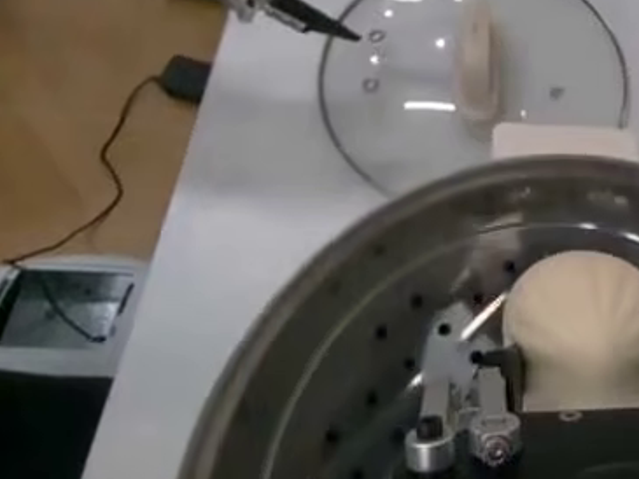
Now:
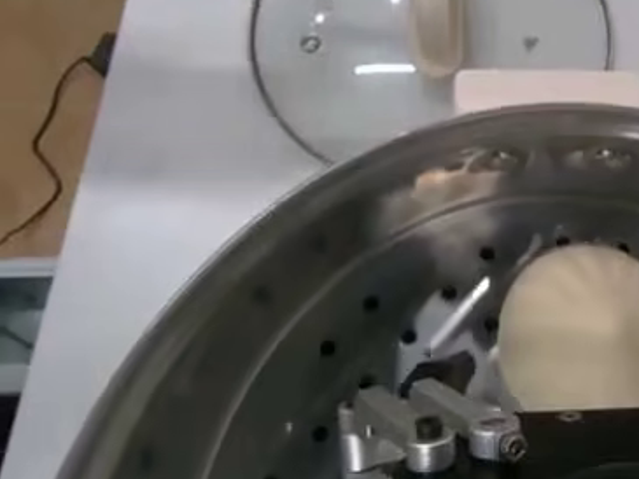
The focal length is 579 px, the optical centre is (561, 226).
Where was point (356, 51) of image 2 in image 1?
[406, 90]
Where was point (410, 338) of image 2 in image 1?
[445, 330]
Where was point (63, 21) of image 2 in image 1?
[137, 43]
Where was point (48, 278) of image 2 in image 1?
[114, 275]
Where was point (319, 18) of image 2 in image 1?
[374, 58]
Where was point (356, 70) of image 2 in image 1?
[405, 105]
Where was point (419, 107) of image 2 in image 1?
[457, 141]
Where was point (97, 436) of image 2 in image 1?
[232, 374]
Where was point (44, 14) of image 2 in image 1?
[121, 36]
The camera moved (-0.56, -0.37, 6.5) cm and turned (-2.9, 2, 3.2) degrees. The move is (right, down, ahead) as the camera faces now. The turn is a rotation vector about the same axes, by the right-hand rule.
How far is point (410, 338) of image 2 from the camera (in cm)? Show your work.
In image 1: (445, 330)
Lens distortion: small
Corrected for the turn = (445, 330) rotated by (2.9, -2, -3.2) degrees = (430, 308)
Shift in y = 308 - 338 = -30 px
Pixels from centre = 308 - 226 = 82 px
Depth = (focal length * move down - pixels from centre * move ahead) / shift = (579 * (-0.37) - 82 * 6.5) / (-30) = (-214.23 - 533) / (-30) = -747.23 / (-30) = 24.9 cm
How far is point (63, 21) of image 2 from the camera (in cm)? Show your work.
In image 1: (137, 43)
Lens distortion: too large to triangulate
Estimated depth: about 117.9 cm
